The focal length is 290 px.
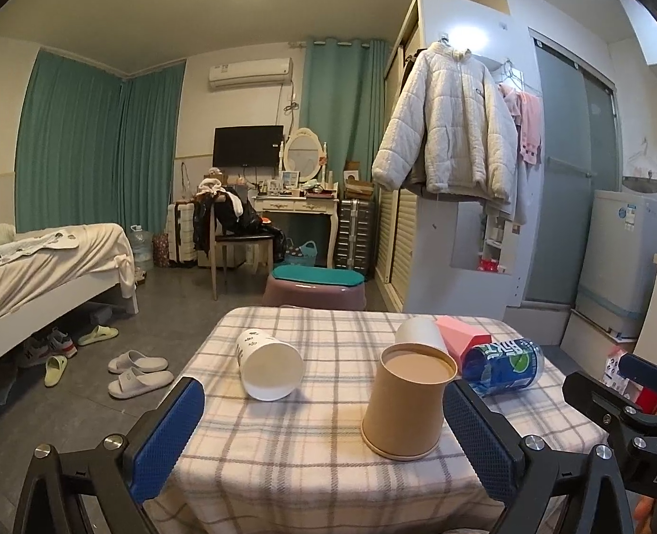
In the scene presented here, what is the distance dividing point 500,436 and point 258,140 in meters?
3.068

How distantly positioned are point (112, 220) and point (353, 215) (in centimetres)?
301.4

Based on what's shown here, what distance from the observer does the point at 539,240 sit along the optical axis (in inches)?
53.59

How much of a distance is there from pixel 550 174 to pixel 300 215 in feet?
6.897

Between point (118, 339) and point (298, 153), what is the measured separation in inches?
88.31

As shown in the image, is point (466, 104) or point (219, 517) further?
point (466, 104)

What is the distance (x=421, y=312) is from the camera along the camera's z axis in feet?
4.727

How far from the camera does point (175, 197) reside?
2.956 metres

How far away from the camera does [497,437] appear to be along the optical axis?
62 millimetres

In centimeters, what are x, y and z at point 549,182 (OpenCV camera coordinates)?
(127.0, -52.7, 127.8)

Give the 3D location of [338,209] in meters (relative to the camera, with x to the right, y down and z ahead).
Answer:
(0.090, -0.496, 2.492)

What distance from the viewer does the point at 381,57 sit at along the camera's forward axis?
7.904 ft

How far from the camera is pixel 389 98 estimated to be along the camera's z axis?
2389 mm

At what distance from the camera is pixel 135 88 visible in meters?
2.644

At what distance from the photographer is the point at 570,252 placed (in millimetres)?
1351

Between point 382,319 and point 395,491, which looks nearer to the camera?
point 395,491

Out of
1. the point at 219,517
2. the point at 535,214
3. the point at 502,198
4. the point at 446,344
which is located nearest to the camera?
the point at 219,517

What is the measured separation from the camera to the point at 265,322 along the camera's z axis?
19.86 inches

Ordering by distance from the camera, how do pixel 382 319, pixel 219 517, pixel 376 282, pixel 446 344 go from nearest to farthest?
pixel 219 517, pixel 446 344, pixel 382 319, pixel 376 282

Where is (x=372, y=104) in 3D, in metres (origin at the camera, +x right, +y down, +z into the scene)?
(0.444, -1.635, 2.574)

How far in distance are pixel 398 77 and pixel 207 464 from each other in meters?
2.510

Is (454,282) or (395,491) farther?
(454,282)

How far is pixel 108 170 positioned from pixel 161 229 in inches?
45.66
